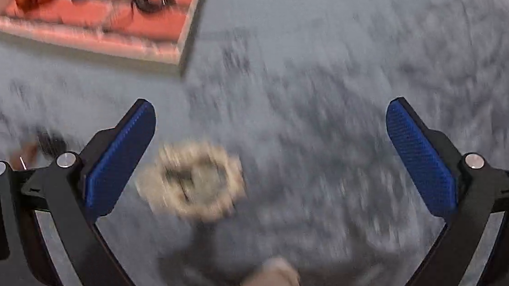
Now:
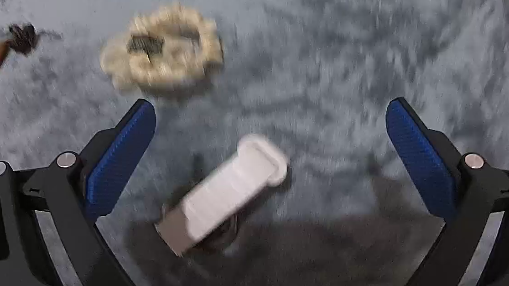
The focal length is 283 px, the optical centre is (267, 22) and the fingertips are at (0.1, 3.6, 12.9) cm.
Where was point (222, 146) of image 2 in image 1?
[244, 258]
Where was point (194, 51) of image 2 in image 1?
[221, 185]
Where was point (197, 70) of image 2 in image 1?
[228, 208]
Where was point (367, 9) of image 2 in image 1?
[368, 133]
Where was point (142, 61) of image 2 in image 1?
[177, 193]
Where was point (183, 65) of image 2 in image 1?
[215, 202]
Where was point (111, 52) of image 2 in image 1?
[145, 176]
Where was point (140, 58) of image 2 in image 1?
[175, 190]
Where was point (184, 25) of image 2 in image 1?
[214, 163]
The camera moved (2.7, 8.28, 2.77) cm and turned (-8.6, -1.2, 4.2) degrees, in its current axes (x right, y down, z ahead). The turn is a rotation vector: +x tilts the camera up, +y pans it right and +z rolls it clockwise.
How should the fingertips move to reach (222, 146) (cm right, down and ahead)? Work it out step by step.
Same point in image 1: (244, 258)
Lens distortion: too large to triangulate
Depth by eye ≈ 16.2 cm
Right of the camera ≈ -2.8 cm
Down from the camera ≈ 7.6 cm
Offset = (right, down, depth) − fingertips = (-2.8, 7.6, 16.2) − (0.1, 3.6, 12.9) = (-2.9, 4.0, 3.3) cm
Between the fingers? no
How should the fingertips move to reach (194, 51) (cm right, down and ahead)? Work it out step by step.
Same point in image 1: (221, 185)
Lens distortion: too large to triangulate
Depth by eye ≈ 18.5 cm
Right of the camera = (x − centre x) × depth / focal length = (194 − 267) × 18.5 / 283 = -4.8 cm
Down from the camera = (y − centre y) × depth / focal length = (51 − 22) × 18.5 / 283 = 1.9 cm
Offset = (right, down, depth) − fingertips = (-4.8, 1.9, 18.5) − (0.1, 3.6, 12.9) = (-4.9, -1.7, 5.6) cm
Between the fingers? no
